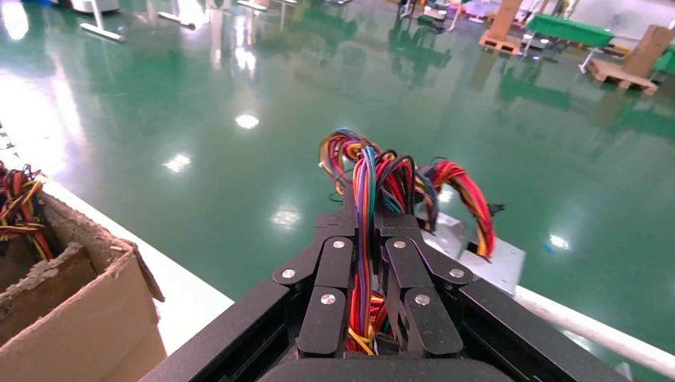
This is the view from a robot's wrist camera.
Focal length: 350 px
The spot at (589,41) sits 5.0 m from the camera.
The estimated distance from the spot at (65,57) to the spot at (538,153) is 4.1 m.
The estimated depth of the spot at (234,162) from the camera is 2.2 m.
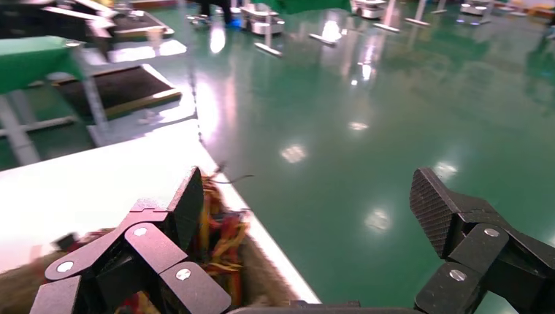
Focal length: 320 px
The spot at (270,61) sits 3.7 m from the camera.
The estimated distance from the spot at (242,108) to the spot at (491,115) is 2.3 m.
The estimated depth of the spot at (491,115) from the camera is 2.9 m.
